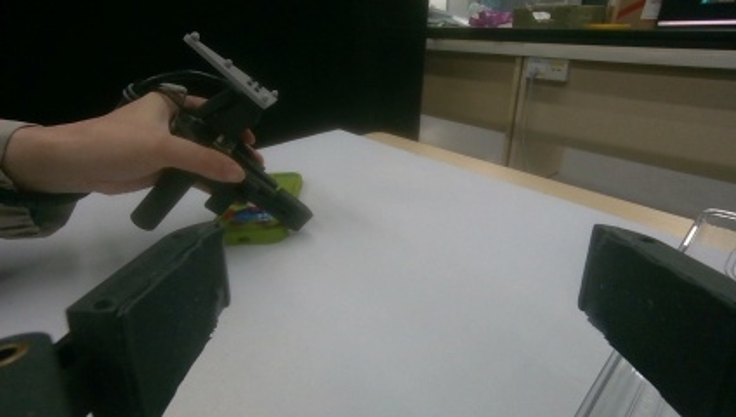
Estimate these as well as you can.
pixel (412, 313) distance from lens = 27 centimetres
pixel (599, 99) distance from lens = 147 centimetres
pixel (479, 212) distance from lens = 40 centimetres
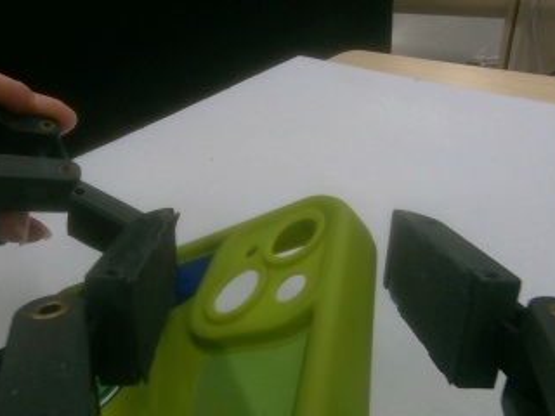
pixel (457, 66) distance from lens = 46 centimetres
pixel (189, 129) distance from lens = 41 centimetres
pixel (451, 207) distance from lens = 25 centimetres
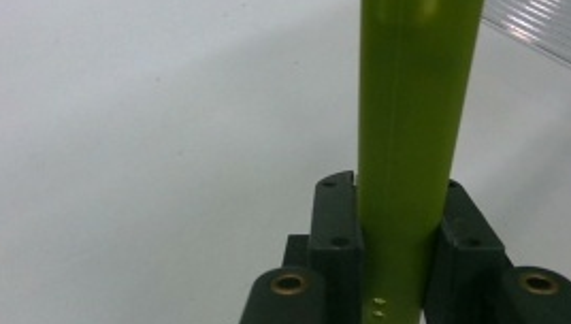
pixel (405, 105) distance from lens = 7 centimetres
pixel (331, 299) distance from lens = 8 centimetres
pixel (241, 261) distance from lens = 18 centimetres
